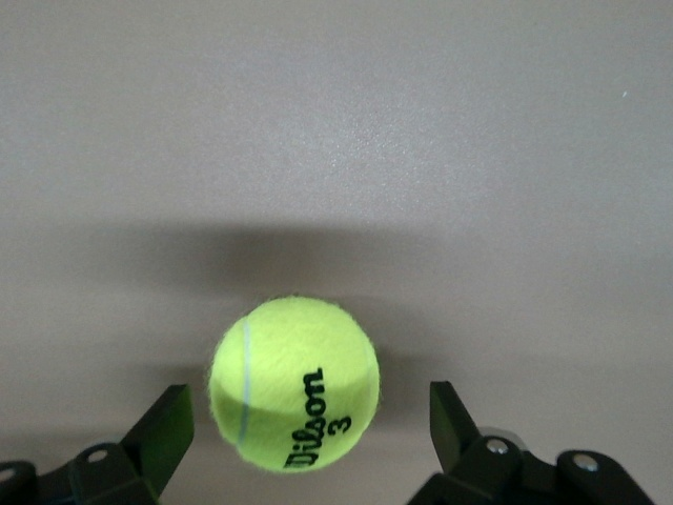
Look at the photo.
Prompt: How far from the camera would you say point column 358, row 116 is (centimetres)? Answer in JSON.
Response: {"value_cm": 17.9}

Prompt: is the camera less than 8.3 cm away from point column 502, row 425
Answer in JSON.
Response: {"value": false}

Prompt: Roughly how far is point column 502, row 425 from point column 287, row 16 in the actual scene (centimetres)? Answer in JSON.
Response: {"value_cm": 21.3}

